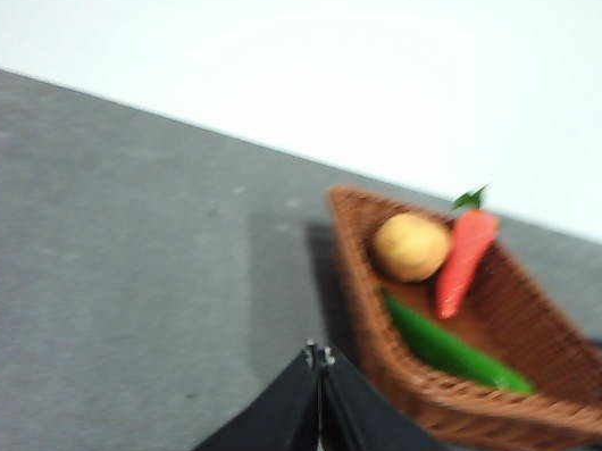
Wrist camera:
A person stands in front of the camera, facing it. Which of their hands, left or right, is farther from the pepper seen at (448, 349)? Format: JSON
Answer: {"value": "right"}
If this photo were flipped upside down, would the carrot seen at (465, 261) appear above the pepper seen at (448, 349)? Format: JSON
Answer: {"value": "no"}
